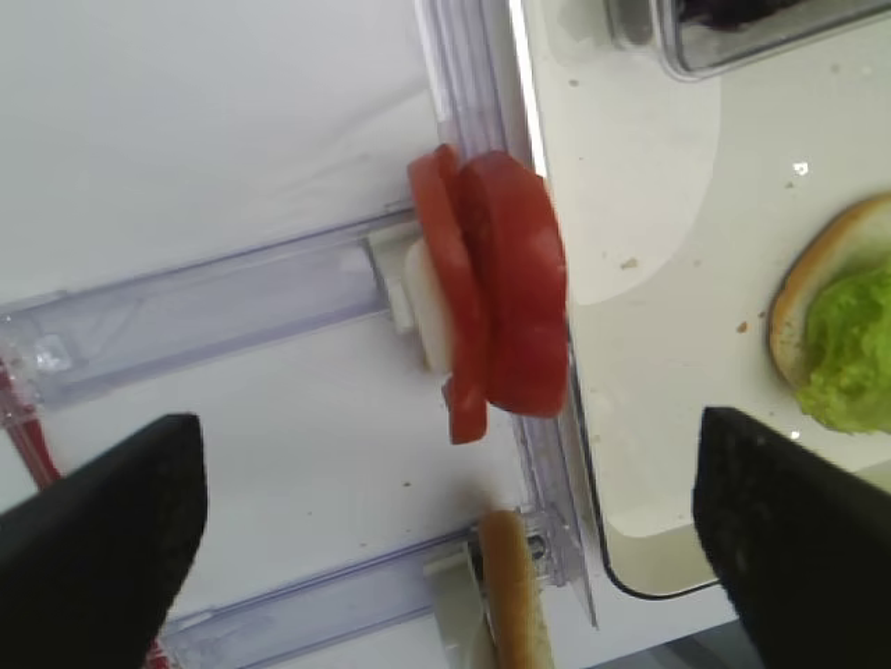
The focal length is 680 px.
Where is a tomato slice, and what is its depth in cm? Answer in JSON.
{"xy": [435, 170], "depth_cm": 19.1}
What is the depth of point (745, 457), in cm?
10.2
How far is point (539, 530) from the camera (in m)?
0.280
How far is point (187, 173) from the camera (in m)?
0.212
